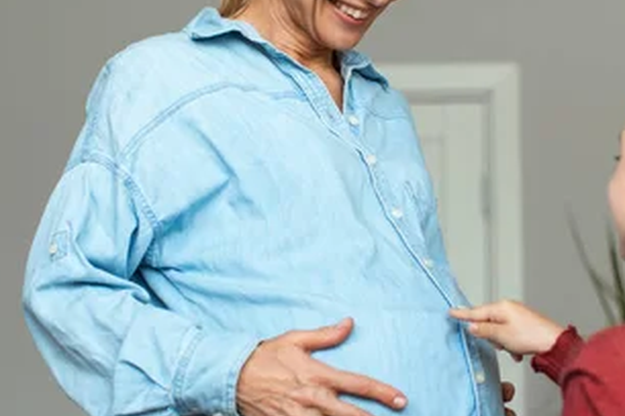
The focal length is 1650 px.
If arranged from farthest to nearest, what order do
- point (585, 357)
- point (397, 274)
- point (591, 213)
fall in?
point (591, 213) > point (397, 274) > point (585, 357)

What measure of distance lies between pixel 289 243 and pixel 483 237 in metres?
2.92

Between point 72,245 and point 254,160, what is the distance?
215mm

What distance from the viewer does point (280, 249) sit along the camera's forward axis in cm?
172

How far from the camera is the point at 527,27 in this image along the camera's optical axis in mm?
4667

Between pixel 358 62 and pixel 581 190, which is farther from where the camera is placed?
pixel 581 190

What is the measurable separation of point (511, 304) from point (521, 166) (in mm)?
2893

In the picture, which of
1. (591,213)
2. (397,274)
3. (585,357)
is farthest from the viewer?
(591,213)

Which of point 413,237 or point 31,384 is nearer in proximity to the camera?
point 413,237

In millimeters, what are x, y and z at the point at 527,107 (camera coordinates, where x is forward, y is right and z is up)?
(4635, 608, 285)

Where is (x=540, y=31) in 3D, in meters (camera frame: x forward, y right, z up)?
(4.67, 0.65, 0.50)

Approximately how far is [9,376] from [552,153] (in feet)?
5.37

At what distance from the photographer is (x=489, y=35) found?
4.67 meters

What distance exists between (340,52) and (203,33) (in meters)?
0.21

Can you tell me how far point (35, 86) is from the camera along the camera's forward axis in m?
4.78

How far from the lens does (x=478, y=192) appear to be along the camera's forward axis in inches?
182

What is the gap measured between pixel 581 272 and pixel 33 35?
171cm

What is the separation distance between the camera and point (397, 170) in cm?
189

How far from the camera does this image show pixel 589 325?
449 centimetres

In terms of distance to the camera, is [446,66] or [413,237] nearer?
[413,237]

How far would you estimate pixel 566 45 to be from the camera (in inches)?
183

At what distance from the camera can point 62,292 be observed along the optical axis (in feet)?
5.46

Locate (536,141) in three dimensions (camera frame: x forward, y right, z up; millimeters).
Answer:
(4612, 628, 186)
